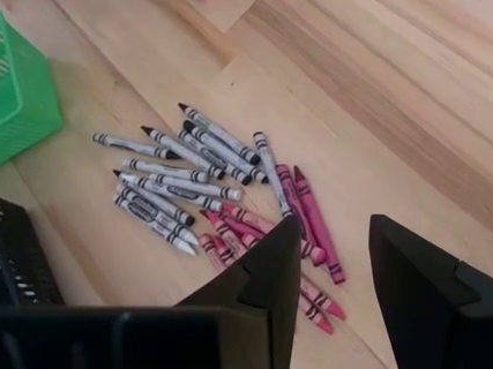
> From fingertips to the pink-maroon crayon near (x=314, y=217), what's the distance? Round it.
0.17 meters.
> Please estimate the fingertips' distance from the grey-white crayon near (x=150, y=167). Round it.
0.25 meters.
> As viewed from the wrist camera, by how much is the pink crayon near (x=222, y=230) above or below the gripper's line? Round it.
Down by 0.09 meters.
> Give the horizontal offset in the image from the fingertips to the pink crayon near (x=222, y=230). Round it.
Left by 0.07 meters.
> Robot, how far forward along the tool axis is the pink crayon near (x=222, y=230) from your fingertips? Round it.
0.15 meters.
